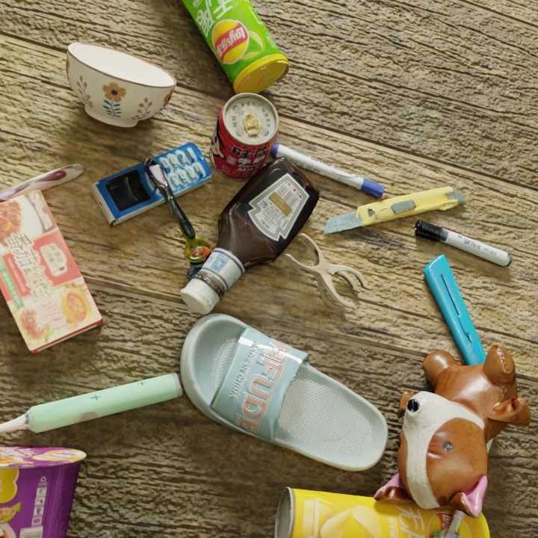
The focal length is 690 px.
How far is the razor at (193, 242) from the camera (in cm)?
73.4
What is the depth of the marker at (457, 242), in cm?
84.5
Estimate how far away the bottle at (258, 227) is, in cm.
74.3
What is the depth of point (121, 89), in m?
0.703
